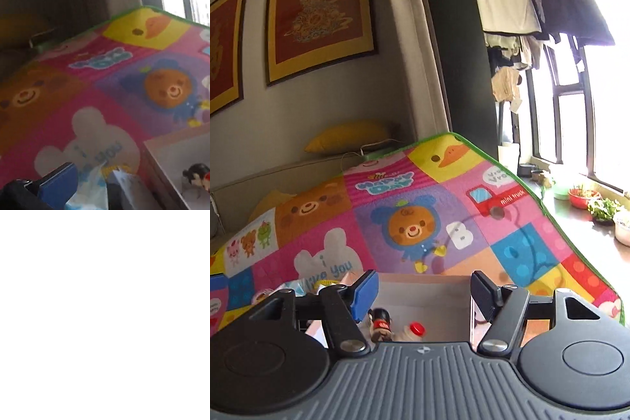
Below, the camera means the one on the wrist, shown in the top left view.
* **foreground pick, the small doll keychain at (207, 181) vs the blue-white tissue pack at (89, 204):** The blue-white tissue pack.
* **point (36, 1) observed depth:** 45.5 inches.
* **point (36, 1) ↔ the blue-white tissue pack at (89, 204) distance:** 43.8 inches.
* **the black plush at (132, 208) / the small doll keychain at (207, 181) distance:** 4.2 inches.
